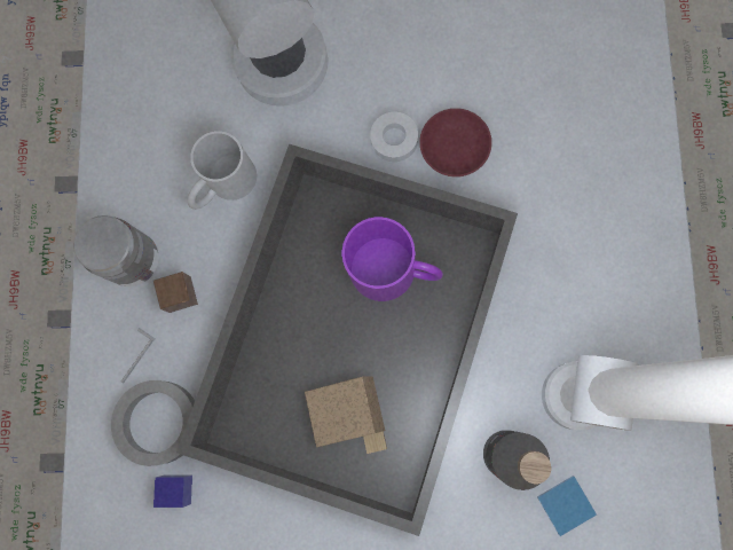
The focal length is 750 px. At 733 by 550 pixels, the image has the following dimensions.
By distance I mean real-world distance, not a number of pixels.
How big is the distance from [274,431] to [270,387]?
5.5cm

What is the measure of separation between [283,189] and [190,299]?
185mm

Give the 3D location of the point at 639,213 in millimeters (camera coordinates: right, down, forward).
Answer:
(362, -81, 978)

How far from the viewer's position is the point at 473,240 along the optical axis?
3.226 ft

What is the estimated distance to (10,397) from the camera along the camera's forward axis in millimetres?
1690

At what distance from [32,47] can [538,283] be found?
1.46 meters

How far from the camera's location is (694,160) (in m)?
1.68

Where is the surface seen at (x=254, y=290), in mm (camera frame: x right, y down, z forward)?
(-142, 20, 955)

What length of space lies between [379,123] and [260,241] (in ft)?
0.76

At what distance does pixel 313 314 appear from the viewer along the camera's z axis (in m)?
0.98

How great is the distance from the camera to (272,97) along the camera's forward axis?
3.312 feet

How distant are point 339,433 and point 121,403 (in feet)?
0.93

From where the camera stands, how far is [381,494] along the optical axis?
0.93 meters

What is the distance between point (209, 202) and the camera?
1.00m

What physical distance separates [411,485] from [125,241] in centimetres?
46.1

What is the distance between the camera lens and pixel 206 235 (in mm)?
1012

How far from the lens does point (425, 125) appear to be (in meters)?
1.00

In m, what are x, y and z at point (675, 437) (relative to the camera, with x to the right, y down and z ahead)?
(0.388, 0.204, 0.924)
